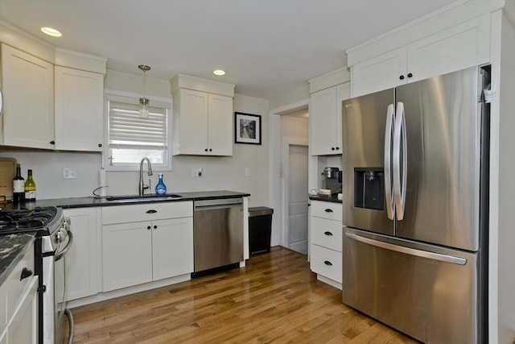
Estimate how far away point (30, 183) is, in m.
2.45
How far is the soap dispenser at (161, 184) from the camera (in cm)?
316.4
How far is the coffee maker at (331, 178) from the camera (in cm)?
338.9
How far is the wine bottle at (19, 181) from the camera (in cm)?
235.9
